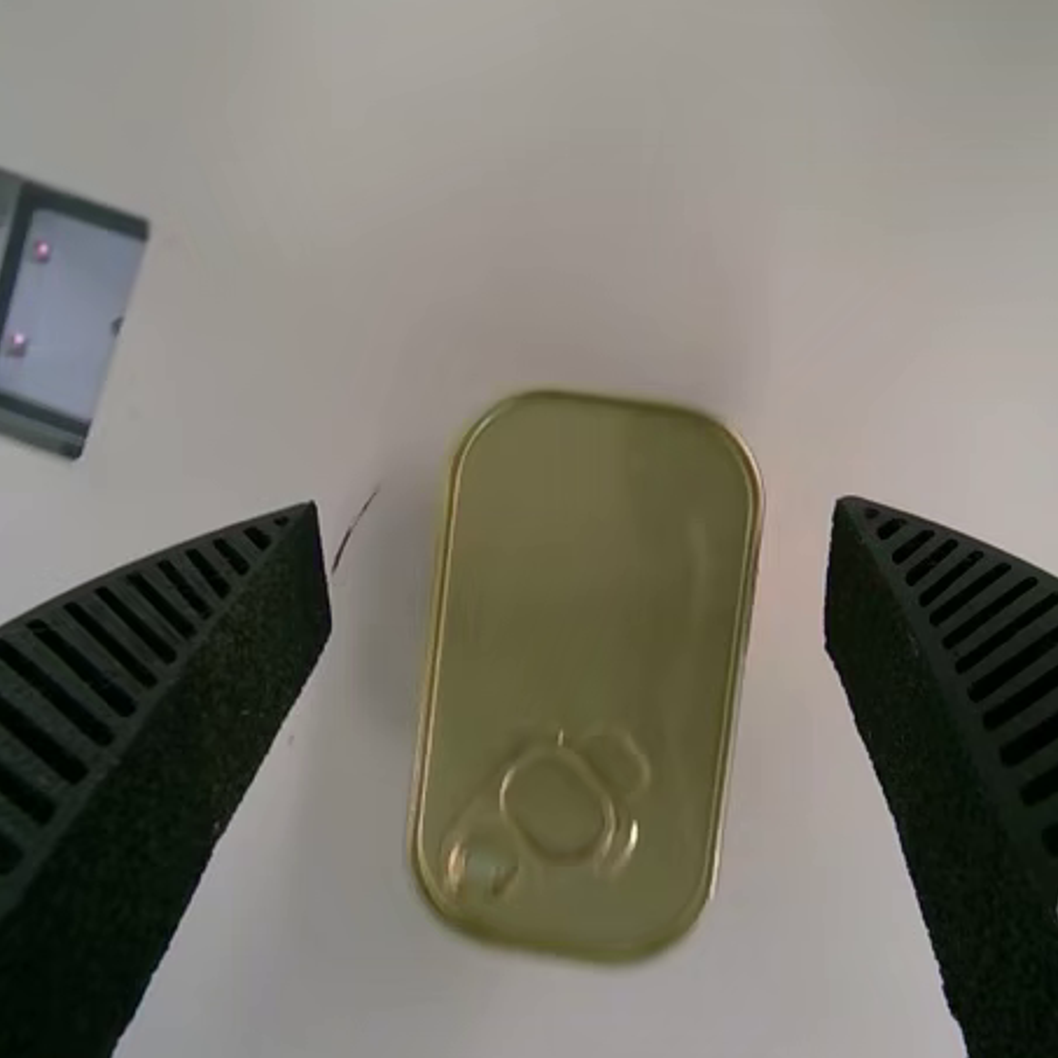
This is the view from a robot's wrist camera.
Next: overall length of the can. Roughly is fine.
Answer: It measures roughly 127mm.
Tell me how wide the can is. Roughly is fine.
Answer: It's about 71mm across.
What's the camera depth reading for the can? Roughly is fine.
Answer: Close to 205mm.
